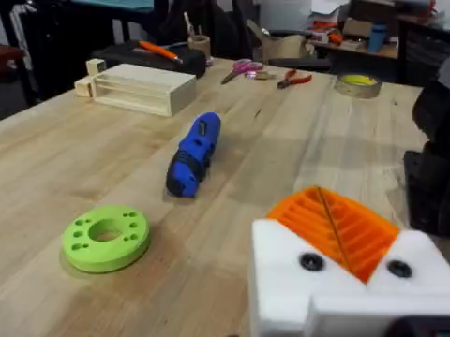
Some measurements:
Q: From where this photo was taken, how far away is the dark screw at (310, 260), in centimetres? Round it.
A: I'd estimate 12 cm.
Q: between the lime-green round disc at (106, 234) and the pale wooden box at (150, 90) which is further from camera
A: The pale wooden box, I'd say.
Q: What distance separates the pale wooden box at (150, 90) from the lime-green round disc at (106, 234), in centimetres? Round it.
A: They're about 36 cm apart.
